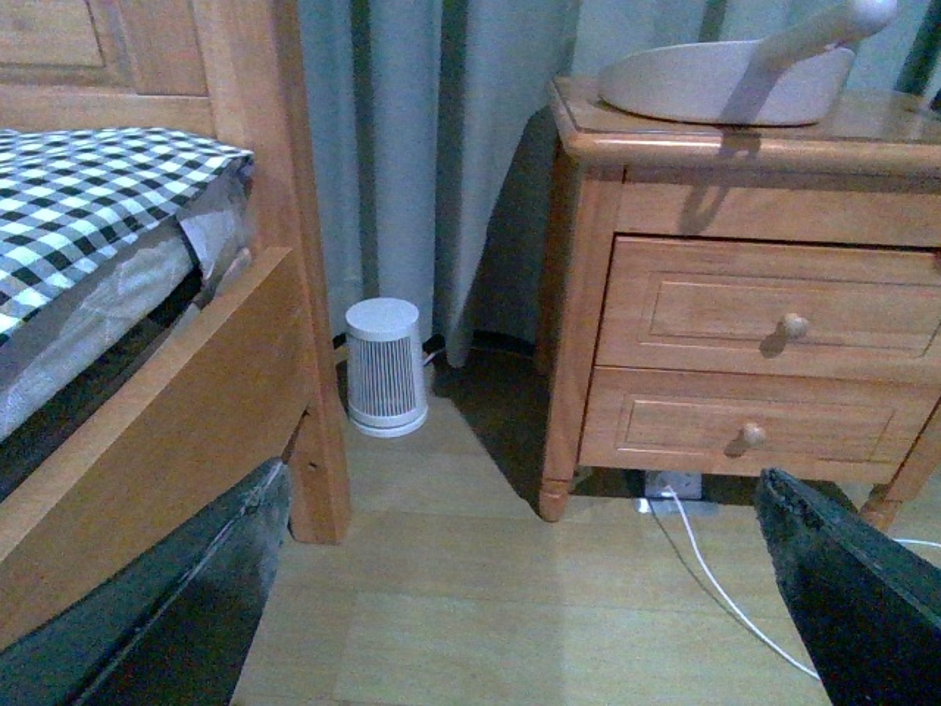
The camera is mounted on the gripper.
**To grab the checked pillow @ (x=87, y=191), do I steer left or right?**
Left

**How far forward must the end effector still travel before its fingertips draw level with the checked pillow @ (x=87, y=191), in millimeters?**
About 256 mm

